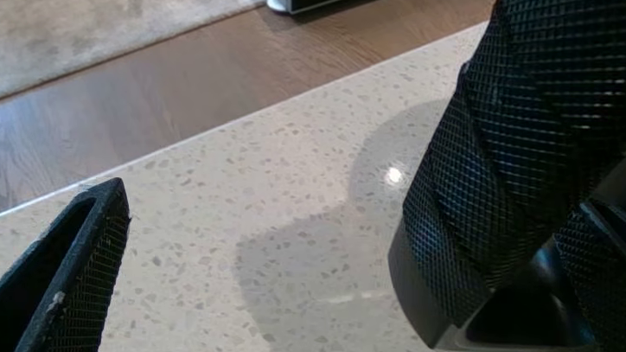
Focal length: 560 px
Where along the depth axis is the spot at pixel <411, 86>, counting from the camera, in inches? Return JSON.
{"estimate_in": 11.9}

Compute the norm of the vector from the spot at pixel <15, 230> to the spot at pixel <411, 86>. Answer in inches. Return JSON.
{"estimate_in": 8.1}

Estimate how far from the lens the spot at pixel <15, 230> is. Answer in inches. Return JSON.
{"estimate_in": 9.3}

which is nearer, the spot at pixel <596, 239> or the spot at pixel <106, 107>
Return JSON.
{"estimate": "spot at pixel <596, 239>"}

